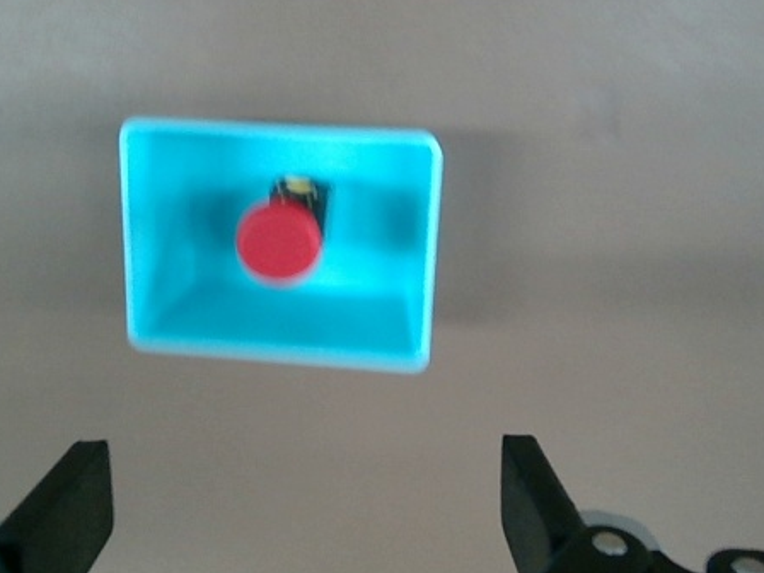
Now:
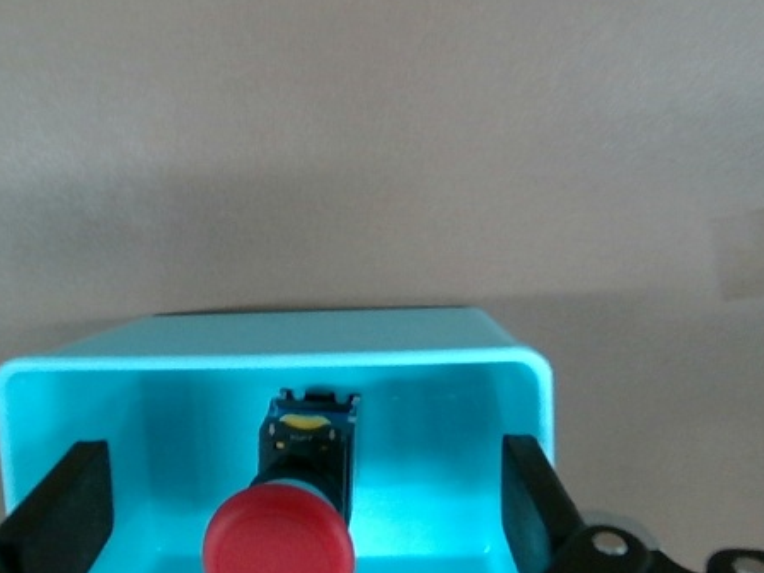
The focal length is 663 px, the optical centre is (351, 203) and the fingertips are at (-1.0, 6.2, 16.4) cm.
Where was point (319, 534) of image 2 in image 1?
[303, 226]
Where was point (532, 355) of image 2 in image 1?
[433, 140]
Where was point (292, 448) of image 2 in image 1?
[290, 198]
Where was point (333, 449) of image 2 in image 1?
[315, 204]
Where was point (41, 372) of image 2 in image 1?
[147, 133]
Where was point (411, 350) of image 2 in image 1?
[363, 134]
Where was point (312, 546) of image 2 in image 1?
[299, 230]
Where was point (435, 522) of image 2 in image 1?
[374, 274]
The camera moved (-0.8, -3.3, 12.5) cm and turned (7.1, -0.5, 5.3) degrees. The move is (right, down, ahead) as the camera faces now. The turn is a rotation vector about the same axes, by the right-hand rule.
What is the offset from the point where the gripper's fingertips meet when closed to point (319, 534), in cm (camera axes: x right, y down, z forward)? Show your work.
Match in image 1: (303, 226)
Lens distortion: small
Without the rotation = (303, 226) rotated by (-7.1, 0.5, -5.3) degrees = (314, 313)
Parallax in y = 313 - 534 = -221 px
Pixels from centre = 313 - 203 = 110 px
Depth = (focal length · move down - pixels from centre · move ahead) / parallax = (663 · (-3.3) - 110 · 12.5) / (-221) = (-2187.9 - 1375) / (-221) = -3562.9 / (-221) = 16.1 cm
Right of the camera = (x - centre x) · depth / focal length = (319 - 351) · 16.1 / 663 = -0.8 cm
Down from the camera = (y - centre y) · depth / focal length = (534 - 203) · 16.1 / 663 = 8.0 cm
Offset = (right, down, depth) - fingertips = (-0.8, 8.0, 16.1) - (-1.0, 6.2, 16.4) = (0.2, 1.8, -0.3) cm
Would the fingertips close on that exact spot? no
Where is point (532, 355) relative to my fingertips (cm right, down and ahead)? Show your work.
Match in image 1: (433, 140)
Lens distortion: small
Without the rotation = (433, 140) rotated by (-7.1, 0.5, -5.3) degrees = (436, 215)
Parallax in y = 215 - 355 = -140 px
Pixels from centre = 215 - 203 = 12 px
Depth = (focal length · move down - pixels from centre · move ahead) / parallax = (663 · (-3.3) - 12 · 12.5) / (-140) = (-2187.9 - 150) / (-140) = -2337.9 / (-140) = 16.7 cm
Right of the camera = (x - centre x) · depth / focal length = (532 - 351) · 16.7 / 663 = 4.6 cm
Down from the camera = (y - centre y) · depth / focal length = (355 - 203) · 16.7 / 663 = 3.8 cm
Offset = (right, down, depth) - fingertips = (4.6, 3.8, 16.7) - (-1.0, 6.2, 16.4) = (5.6, -2.4, 0.3) cm
Would the fingertips close on that exact spot? no
